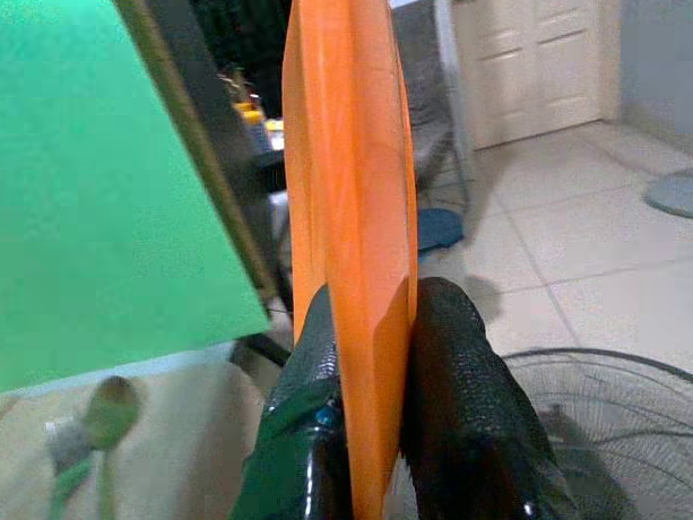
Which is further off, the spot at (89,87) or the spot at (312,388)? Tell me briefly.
It's the spot at (89,87).
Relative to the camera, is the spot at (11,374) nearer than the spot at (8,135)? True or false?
False
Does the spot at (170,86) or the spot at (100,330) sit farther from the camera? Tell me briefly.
The spot at (100,330) sits farther back.
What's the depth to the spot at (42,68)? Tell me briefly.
29.2cm.
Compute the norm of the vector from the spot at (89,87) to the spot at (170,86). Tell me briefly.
Around 5.0cm, point to point.
